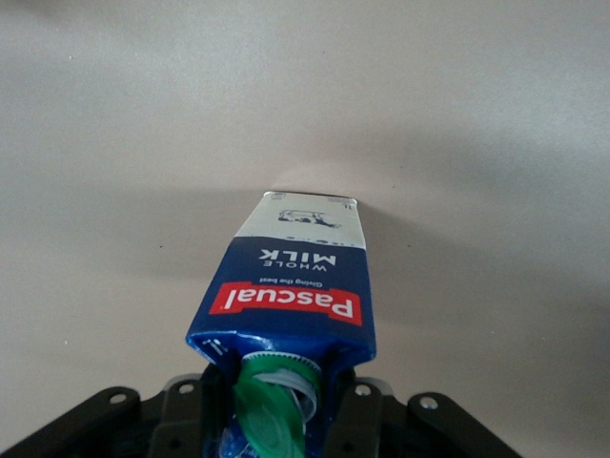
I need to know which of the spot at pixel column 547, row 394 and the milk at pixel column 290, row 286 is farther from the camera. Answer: the spot at pixel column 547, row 394
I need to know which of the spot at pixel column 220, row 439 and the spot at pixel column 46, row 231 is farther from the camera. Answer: the spot at pixel column 46, row 231
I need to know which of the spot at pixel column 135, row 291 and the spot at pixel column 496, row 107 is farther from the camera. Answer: the spot at pixel column 135, row 291
